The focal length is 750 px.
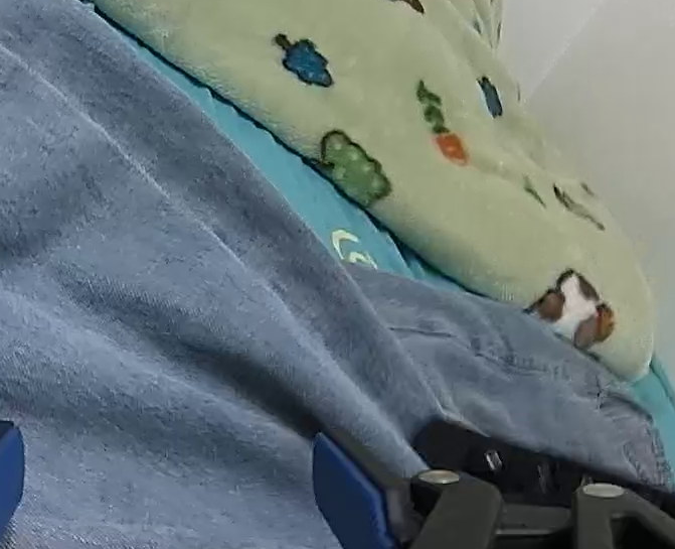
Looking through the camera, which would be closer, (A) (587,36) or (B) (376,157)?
(B) (376,157)

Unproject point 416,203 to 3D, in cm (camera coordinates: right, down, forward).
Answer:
(7.0, -6.0, 64.5)

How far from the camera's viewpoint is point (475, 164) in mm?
713

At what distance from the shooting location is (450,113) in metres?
0.72

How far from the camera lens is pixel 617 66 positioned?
123.6 cm

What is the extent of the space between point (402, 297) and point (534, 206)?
0.32m

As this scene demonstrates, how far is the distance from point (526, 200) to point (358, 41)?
0.734ft

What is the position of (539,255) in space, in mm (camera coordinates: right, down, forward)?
(192, -17, 690)

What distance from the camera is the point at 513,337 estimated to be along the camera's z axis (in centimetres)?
52.4

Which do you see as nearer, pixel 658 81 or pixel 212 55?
pixel 212 55

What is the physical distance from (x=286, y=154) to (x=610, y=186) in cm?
74.1

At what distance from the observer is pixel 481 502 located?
99mm

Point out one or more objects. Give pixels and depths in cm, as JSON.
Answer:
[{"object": "green cartoon-print blanket", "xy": [303, 8], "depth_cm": 63.9}]

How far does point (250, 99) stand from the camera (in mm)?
601

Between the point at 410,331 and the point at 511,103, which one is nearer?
the point at 410,331

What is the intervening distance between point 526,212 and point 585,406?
0.23 m

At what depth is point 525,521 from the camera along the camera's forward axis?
0.10m

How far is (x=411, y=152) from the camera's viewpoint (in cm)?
66.2
